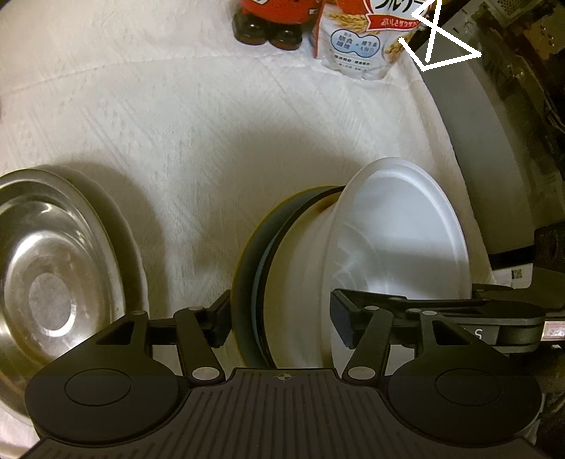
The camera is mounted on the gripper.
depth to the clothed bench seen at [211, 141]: 22 cm
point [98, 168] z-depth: 18 cm
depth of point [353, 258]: 19 cm
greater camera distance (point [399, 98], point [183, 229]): point [399, 98]
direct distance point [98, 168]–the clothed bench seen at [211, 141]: 11 cm
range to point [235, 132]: 23 cm
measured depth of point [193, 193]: 21 cm
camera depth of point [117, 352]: 6 cm
